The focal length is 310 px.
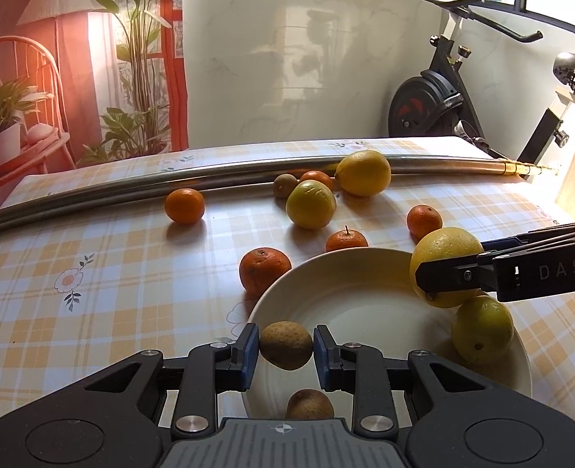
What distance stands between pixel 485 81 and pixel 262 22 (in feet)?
3.371

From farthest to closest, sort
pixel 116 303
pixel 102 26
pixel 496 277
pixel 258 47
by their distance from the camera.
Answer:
pixel 258 47
pixel 102 26
pixel 116 303
pixel 496 277

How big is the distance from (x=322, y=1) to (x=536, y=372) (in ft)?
4.940

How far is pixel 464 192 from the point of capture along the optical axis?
0.401m

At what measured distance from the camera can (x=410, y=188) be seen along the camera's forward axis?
1.290 ft

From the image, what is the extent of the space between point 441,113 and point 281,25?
775 millimetres

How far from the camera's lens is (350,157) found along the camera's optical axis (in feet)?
1.138

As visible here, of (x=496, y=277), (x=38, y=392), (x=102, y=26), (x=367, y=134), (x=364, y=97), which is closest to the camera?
(x=496, y=277)

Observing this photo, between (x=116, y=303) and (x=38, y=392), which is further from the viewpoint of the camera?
(x=116, y=303)

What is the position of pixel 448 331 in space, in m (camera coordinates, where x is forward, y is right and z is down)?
(0.209, 0.124, 0.072)

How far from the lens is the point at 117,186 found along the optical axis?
320 millimetres

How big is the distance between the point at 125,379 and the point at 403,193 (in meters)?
0.372

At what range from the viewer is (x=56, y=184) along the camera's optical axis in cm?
38.4

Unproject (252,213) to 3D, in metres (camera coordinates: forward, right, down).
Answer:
(0.325, -0.037, -0.021)

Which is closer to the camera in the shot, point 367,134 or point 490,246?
point 490,246

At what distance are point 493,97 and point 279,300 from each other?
1436 millimetres

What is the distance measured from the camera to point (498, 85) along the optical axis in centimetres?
104.6

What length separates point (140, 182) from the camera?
0.327 meters

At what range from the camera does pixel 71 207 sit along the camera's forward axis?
1.003 ft

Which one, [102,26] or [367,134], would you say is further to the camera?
[367,134]

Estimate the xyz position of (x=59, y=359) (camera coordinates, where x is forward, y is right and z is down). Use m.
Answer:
(0.172, -0.168, 0.088)

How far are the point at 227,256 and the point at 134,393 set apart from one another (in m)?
0.208

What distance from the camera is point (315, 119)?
150.4cm
